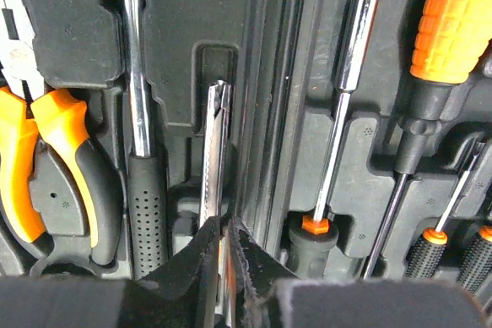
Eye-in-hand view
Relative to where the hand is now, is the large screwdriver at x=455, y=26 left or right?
right
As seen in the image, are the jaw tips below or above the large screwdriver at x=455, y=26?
below
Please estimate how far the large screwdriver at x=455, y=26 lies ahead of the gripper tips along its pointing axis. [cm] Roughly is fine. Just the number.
3
